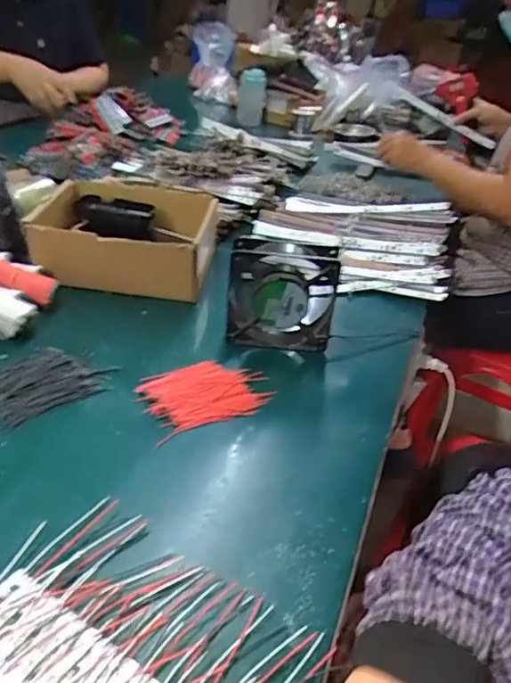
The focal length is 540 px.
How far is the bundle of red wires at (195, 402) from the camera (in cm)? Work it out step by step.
Edges: (149, 412), (263, 374)
Real size: about 12.3 cm
Apparent size = sqrt((263 - 149)^2 + (412 - 374)^2) = 120 px
Distance from the camera = focal length * real size / apparent size = 540 * 12.3 / 120 = 55.4 cm
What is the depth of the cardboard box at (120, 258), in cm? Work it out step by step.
Edges: (23, 223), (215, 250)
Real size: about 27.5 cm
Apparent size = sqrt((215 - 23)^2 + (250 - 223)^2) = 194 px
Distance from the camera = focal length * real size / apparent size = 540 * 27.5 / 194 = 76.5 cm
